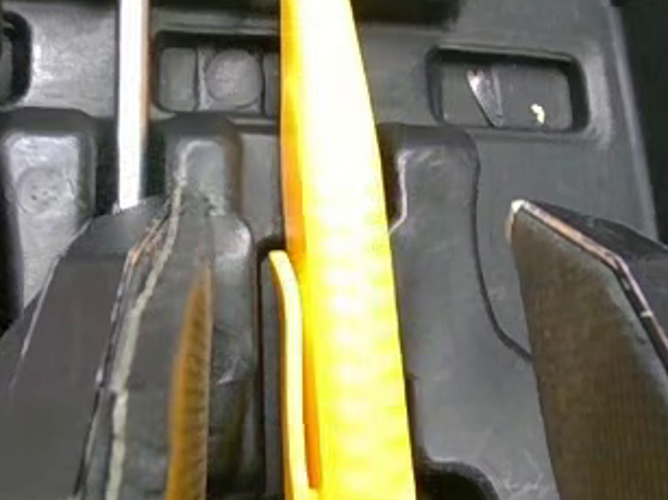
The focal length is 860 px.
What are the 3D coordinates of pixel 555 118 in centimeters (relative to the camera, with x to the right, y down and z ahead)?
(4.1, -2.4, 15.7)

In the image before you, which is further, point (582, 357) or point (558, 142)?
point (558, 142)

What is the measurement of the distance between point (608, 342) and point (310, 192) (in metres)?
0.05

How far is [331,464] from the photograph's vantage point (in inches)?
4.43

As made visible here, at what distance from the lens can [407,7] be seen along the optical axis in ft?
0.46

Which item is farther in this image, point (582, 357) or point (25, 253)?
point (25, 253)

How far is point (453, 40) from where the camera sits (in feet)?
0.48

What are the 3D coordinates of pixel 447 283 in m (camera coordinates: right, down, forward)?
(0.017, 0.005, 0.130)

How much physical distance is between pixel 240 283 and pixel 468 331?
0.117 feet

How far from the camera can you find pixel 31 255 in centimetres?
11.1

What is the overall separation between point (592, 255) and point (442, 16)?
0.240 ft

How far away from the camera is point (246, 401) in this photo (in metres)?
0.12

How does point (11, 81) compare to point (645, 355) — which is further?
point (11, 81)

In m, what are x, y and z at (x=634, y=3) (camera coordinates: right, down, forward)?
(0.056, -0.046, 0.156)

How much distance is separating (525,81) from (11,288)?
0.10 m

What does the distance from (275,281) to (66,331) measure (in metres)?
0.05

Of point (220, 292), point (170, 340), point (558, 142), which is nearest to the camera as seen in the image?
point (170, 340)

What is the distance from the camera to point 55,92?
126mm

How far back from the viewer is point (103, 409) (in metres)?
0.06

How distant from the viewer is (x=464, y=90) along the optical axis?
0.15 metres

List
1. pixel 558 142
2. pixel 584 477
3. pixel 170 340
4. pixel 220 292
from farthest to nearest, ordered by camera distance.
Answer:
pixel 558 142, pixel 220 292, pixel 584 477, pixel 170 340

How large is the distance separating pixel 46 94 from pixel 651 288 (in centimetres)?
9.1

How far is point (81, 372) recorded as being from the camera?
0.07m
